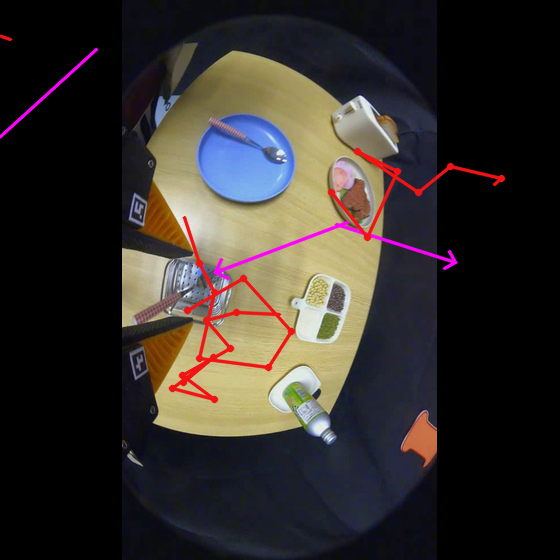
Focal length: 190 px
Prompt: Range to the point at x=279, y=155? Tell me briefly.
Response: Maybe 32.0 cm.

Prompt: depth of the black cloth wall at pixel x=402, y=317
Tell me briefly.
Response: Approximately 45.8 cm.

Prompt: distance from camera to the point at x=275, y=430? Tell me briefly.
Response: 41.2 cm, roughly.

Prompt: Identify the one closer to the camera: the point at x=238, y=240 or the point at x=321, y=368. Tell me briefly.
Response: The point at x=238, y=240, by the look of it.

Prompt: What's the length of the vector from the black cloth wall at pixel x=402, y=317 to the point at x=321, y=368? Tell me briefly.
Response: Roughly 34.1 cm.

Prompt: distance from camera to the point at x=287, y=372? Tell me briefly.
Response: Close to 40.3 cm.

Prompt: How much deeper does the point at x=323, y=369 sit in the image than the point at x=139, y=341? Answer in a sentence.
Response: The point at x=323, y=369 sits 40.0 cm further back.

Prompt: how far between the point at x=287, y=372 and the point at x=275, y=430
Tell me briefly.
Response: Best guess: 21.8 cm.

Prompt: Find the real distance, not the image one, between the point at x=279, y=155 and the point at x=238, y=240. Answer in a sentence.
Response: That's roughly 20.2 cm.

